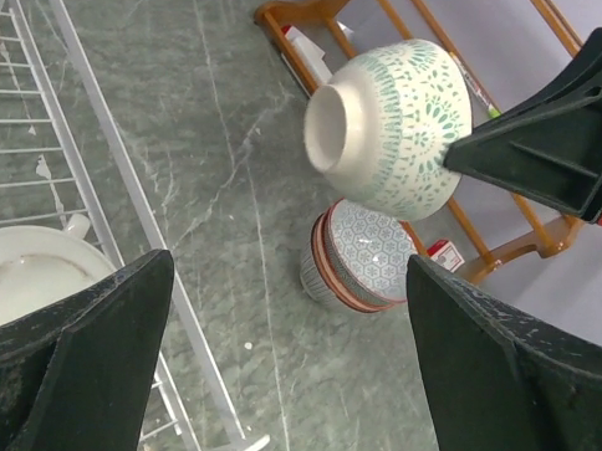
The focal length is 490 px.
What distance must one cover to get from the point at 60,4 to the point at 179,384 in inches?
11.61

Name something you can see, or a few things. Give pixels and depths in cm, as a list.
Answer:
- cream bowl (4, 287): 23.9 cm

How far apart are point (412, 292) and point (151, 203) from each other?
344 millimetres

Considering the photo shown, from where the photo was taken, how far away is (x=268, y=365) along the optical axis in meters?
0.441

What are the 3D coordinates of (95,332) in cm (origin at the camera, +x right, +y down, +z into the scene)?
(-3.9, 2.0, 9.3)

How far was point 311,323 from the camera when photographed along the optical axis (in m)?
0.499

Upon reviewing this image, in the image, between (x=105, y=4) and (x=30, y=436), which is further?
(x=105, y=4)

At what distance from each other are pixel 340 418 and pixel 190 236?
22.1 centimetres

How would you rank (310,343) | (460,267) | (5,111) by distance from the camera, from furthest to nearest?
(460,267) → (310,343) → (5,111)

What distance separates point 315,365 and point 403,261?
0.443 ft

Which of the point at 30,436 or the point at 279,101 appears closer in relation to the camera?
the point at 30,436

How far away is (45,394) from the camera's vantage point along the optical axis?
0.075 m

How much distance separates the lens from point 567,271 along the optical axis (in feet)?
2.450

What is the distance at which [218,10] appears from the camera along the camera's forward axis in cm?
65.2

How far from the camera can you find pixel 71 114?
427 mm

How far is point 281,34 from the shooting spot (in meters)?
0.674

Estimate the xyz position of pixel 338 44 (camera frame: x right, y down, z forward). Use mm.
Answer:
(62, -295, 777)

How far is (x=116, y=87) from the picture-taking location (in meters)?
0.475
